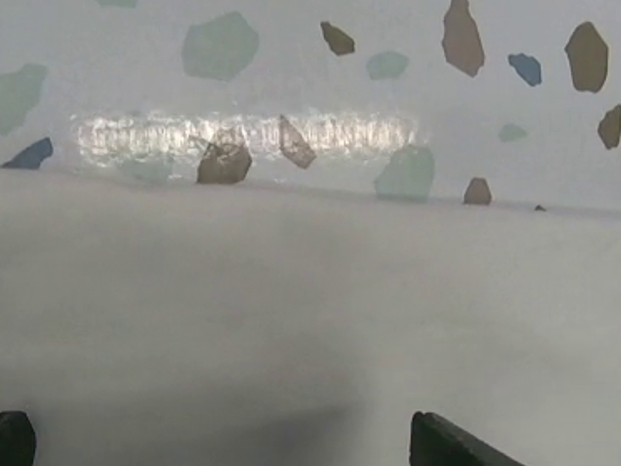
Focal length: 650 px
- Measure how far the white cloth at (219, 356) is from the gripper's fingertips.
- approx 0.9 inches
